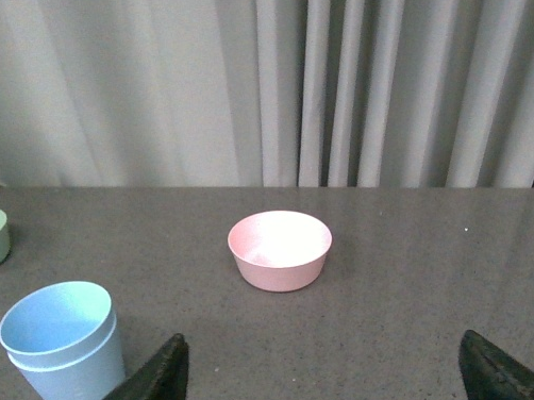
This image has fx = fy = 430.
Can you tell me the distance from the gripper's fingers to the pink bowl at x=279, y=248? Approximately 447 mm
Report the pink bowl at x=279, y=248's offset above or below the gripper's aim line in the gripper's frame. Down: 204 mm
